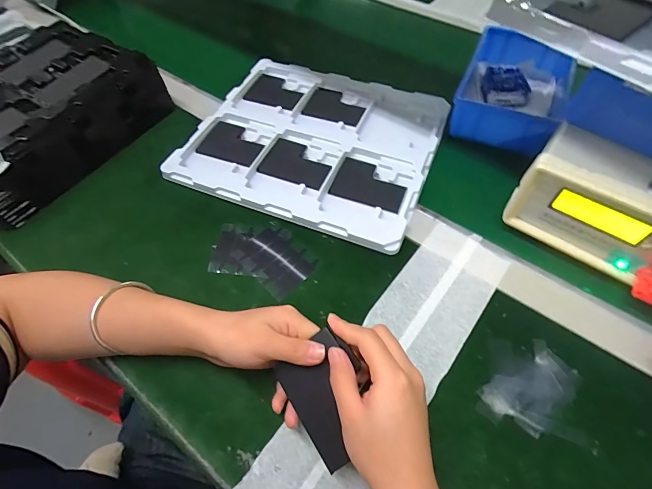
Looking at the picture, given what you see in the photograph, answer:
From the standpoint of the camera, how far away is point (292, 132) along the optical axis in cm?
50.1

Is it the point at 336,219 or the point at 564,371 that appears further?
the point at 336,219

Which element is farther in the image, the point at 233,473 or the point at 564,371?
the point at 564,371

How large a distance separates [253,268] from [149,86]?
0.313 metres

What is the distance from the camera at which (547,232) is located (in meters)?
0.381

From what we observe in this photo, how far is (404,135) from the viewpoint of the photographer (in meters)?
0.494

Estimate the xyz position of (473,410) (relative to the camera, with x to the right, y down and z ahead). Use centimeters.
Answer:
(13.0, 14.7, 31.1)

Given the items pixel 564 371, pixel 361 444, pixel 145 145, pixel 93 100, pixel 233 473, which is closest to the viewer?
pixel 361 444

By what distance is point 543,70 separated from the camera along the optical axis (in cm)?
54.2

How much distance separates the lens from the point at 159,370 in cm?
32.8

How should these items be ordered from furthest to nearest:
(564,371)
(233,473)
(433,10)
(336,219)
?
(433,10) > (336,219) > (564,371) > (233,473)

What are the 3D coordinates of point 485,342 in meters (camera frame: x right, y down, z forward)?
(0.155, 0.095, 0.342)

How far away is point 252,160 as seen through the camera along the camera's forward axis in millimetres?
467

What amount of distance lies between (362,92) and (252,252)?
1.044 ft

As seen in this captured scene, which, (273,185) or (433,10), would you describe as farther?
(433,10)

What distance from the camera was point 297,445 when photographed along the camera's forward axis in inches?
11.80

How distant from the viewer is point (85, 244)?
0.410 m

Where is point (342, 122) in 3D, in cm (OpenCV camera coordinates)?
(2.3, -17.7, 50.9)

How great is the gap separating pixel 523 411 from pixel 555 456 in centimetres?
3.7

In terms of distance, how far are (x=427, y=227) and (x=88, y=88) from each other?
466 mm

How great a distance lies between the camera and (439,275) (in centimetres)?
38.2

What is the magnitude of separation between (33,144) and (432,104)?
1.728 feet

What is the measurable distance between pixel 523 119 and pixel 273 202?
32.9cm
